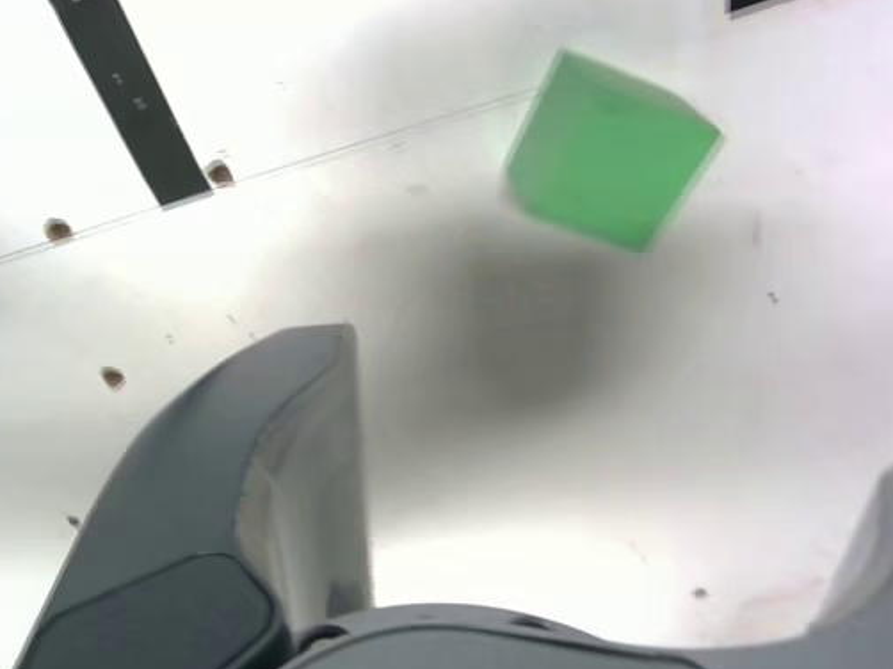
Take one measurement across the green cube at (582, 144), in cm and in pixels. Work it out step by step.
Real span ~ 5.5 cm
Opposite edges: (526, 119), (686, 192)
Span in pixels = sqrt((686 - 526)**2 + (192 - 119)**2) = 176 px
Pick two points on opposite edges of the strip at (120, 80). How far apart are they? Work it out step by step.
Real span ~ 1.9 cm
Opposite edges: (98, 92), (148, 65)
Span in pixels = sqrt((148 - 98)**2 + (92 - 65)**2) = 57 px
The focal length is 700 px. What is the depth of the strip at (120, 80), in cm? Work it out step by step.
Depth = focal length * real span / span in pixels = 700 * 1.9 / 57 = 23.3 cm
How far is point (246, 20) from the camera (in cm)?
20.6
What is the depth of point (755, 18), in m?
0.204
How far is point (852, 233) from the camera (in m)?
0.246
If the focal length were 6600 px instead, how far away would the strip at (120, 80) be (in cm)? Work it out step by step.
Depth = focal length * real span / span in pixels = 6600 * 1.9 / 57 = 220.0 cm
